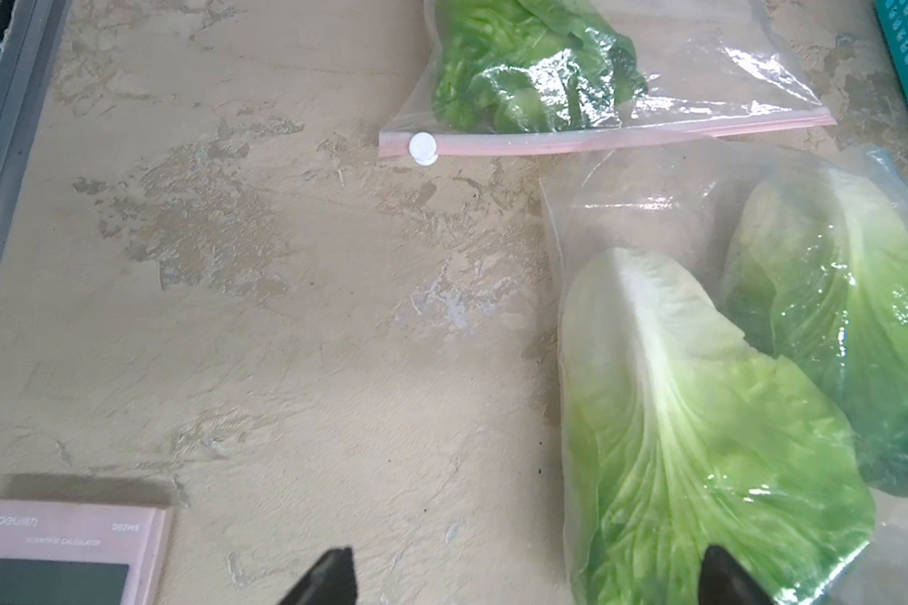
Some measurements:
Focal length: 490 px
(1) Horizontally in the image, is the pink-zip bag located at x=601, y=32 on the left or the right of the pink calculator located at x=58, y=568?
Solution: Right.
(2) To put the pink-zip bag located at x=601, y=32 at the pink calculator located at x=58, y=568, which way in the frame must it move? Answer with up or down.
Solution: Down.
